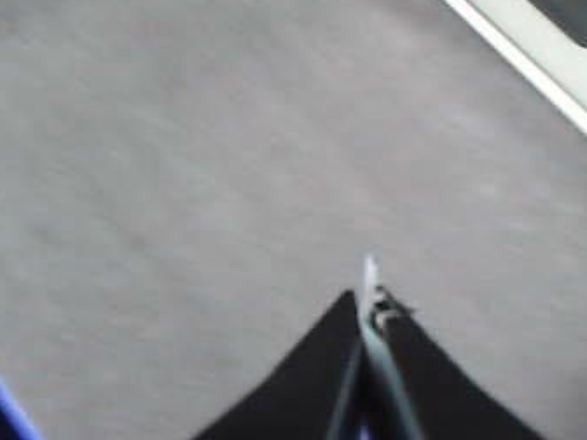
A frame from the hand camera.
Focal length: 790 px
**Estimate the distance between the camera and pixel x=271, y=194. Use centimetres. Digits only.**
37.6

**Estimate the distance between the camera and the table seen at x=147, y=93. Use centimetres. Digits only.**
39.3

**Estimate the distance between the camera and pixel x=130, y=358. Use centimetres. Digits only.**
35.8

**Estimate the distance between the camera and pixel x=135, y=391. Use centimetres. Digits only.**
35.4

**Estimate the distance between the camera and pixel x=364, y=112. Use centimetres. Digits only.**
38.6

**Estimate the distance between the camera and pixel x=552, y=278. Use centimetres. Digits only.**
35.7

